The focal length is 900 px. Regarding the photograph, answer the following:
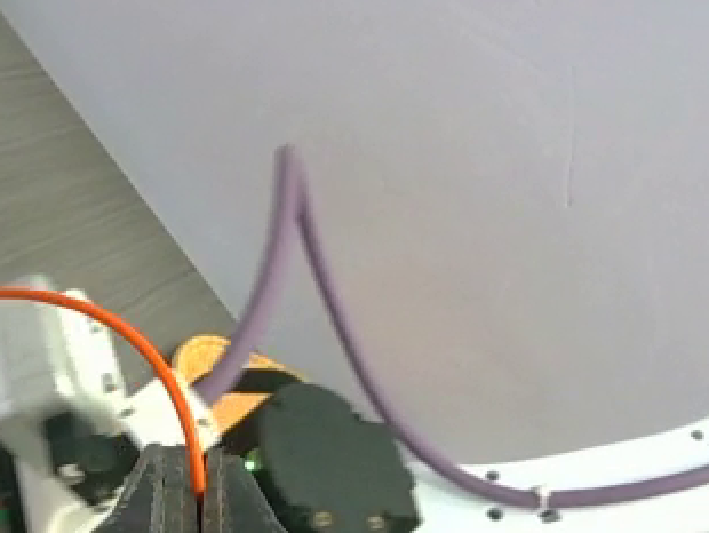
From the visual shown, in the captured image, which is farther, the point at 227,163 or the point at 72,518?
the point at 227,163

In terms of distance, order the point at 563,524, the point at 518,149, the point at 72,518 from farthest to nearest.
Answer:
the point at 518,149 → the point at 563,524 → the point at 72,518

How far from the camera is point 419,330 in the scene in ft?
2.862

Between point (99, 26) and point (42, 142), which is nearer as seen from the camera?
point (42, 142)

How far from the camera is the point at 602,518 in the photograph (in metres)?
0.374

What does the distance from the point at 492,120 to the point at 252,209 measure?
249mm

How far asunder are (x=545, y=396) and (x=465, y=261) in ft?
0.469

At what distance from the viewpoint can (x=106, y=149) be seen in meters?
0.927

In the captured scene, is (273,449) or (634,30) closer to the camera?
(273,449)

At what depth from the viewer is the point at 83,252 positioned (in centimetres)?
78.3

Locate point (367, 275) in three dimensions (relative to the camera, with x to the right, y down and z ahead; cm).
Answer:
(1.0, 1.0, 87.7)

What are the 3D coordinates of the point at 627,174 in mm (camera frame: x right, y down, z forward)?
(216, -71, 773)

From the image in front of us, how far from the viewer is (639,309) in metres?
0.795

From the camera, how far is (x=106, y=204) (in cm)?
84.7

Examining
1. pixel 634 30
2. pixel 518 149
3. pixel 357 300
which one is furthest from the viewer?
pixel 357 300

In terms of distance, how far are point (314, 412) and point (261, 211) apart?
0.630m

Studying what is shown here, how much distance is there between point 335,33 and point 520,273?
27.0 cm

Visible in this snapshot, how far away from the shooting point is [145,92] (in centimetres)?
91.6

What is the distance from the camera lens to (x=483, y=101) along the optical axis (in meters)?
0.800

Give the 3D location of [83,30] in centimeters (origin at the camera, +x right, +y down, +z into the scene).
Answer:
(-28.1, -24.5, 92.4)

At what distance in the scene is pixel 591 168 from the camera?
0.782 meters

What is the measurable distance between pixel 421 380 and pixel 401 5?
13.52 inches

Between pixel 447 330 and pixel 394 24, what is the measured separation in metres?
0.279
